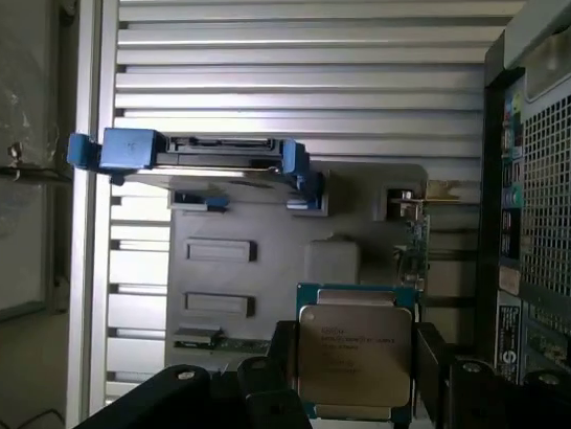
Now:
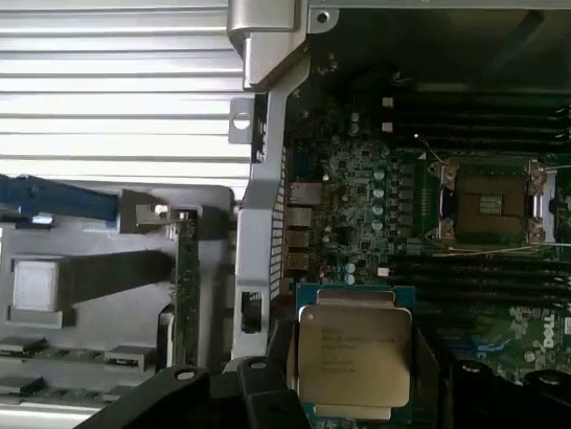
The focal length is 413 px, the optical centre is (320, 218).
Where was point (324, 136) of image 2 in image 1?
hidden
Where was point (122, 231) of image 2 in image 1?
[331, 213]
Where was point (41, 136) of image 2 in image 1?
[209, 112]
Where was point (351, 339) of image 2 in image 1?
moved
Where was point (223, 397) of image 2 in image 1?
on the gripper
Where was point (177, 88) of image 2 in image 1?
[363, 60]
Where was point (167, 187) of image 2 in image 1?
[356, 167]
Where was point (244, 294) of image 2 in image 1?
out of view
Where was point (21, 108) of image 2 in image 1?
[187, 81]
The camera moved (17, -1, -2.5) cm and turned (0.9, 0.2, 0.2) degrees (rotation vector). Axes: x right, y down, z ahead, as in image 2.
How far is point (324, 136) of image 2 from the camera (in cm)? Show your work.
Match in image 1: hidden, so can't triangulate
Depth by eye ≈ 35.0 cm
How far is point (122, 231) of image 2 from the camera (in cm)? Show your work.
Match in image 1: (331, 213)
Lens distortion: small
Corrected for the turn = (331, 213) rotated by (-0.9, -0.2, -0.2) degrees = (330, 219)
Shift in x = 330 - 122 = 208 px
Pixels from centre = 330 - 320 = 10 px
Depth = (focal length × move right - pixels from centre × move ahead) / shift = (413 × 17 - 10 × (-2.5)) / 208 = (7021 - (-25)) / 208 = 7046 / 208 = 33.9 cm
